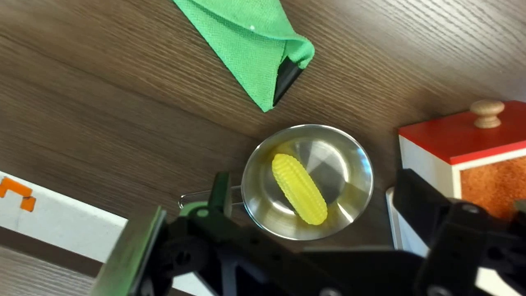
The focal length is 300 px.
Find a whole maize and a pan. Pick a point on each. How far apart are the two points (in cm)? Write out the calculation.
Whole maize: at (299, 189), depth: about 31.6 cm
Pan: at (335, 181), depth: about 33.7 cm
Difference across the image: about 4.3 cm
Depth difference = 33.7 - 31.6 = 2.1 cm
Distance = sqrt(difference across the image^2 + depth difference^2) = sqrt(4.3^2 + 2.1^2) = 4.8 cm
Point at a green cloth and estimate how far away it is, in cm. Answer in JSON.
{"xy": [246, 47], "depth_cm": 28.4}
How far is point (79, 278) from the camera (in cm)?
39.5
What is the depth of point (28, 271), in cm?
39.2
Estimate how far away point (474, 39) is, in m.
0.283
